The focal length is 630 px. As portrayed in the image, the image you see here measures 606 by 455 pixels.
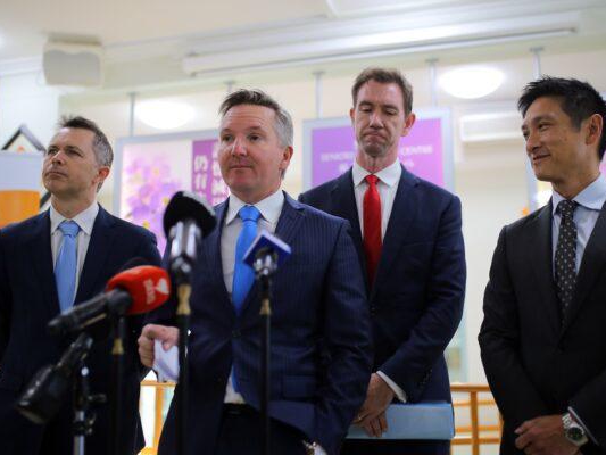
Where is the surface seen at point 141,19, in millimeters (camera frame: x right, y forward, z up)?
(-1213, 4734, 1560)

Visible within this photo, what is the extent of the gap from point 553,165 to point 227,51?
3.51 metres

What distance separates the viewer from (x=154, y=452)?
11.9 feet

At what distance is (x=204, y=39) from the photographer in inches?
198

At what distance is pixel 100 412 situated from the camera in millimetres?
2044

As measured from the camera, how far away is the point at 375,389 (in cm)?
187

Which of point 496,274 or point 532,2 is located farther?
point 532,2

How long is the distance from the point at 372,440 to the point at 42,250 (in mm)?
1296

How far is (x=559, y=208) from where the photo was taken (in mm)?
2017

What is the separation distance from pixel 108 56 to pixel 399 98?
12.3 feet

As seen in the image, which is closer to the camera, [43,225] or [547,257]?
[547,257]

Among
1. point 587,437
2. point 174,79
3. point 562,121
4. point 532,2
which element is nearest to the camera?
point 587,437

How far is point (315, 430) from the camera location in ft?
5.29

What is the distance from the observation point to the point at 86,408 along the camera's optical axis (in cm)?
130

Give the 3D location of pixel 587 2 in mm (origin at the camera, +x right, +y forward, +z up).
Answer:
(1972, 4293, 1558)

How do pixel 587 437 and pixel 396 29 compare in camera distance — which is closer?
pixel 587 437

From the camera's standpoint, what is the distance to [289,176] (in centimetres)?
866

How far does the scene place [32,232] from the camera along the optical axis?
2273 mm

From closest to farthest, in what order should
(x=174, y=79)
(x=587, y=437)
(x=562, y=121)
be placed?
(x=587, y=437) < (x=562, y=121) < (x=174, y=79)

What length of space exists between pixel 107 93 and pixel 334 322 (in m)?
4.45

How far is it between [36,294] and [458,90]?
13.4 ft

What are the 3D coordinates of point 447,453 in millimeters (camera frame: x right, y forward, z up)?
(463, 1993, -723)

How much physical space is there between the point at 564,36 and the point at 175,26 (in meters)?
2.87
